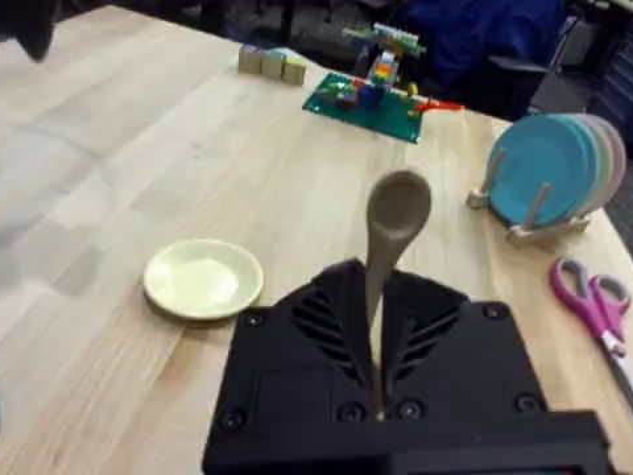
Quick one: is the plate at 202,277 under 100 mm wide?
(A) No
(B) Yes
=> B
